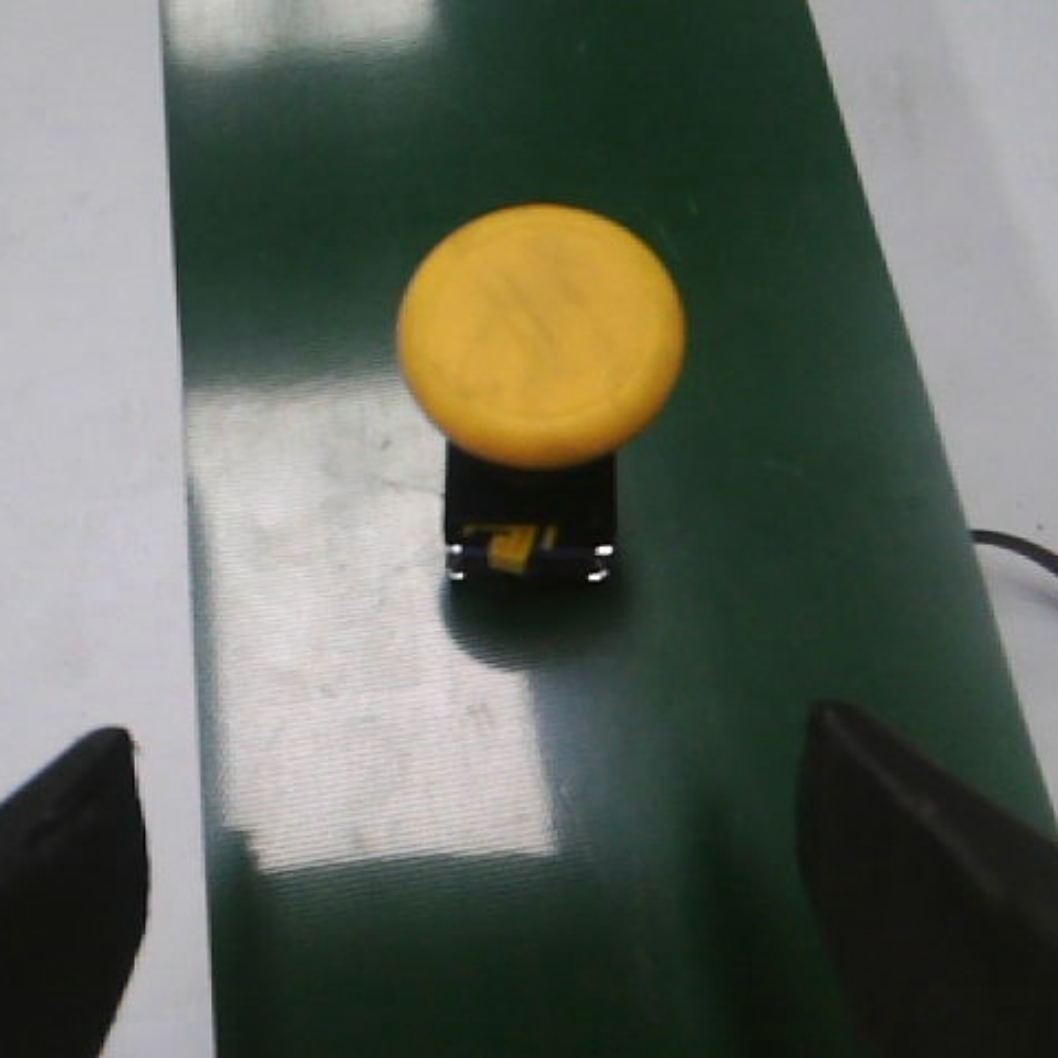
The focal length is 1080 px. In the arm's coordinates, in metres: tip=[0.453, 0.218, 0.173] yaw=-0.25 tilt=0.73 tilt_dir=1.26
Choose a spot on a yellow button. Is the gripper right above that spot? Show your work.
Yellow button: pixel (541, 331)
Spot straight below the gripper: (464, 851)
Offset right in the picture ≈ 0.007 m
Offset up in the picture ≈ 0.055 m
Picture right, in the arm's axes = (cos(yaw), sin(yaw)) = (cos(-0.25), sin(-0.25)) = (0.969, -0.247)
Picture up, in the arm's axes = (-sin(yaw), cos(yaw)) = (0.247, 0.969)
Move = offset right × picture right + offset up × picture up = 0.007 × (0.969, -0.247) + 0.055 × (0.247, 0.969) = (0.020, 0.052) m
Goal = tip + move = (0.453, 0.218) + (0.020, 0.052) = (0.473, 0.270) m
Length of the move = √(0.020² + 0.052²) = 0.056 m
Lined up (within 0.02 m)? 0.056 ≥ 0.02, so no
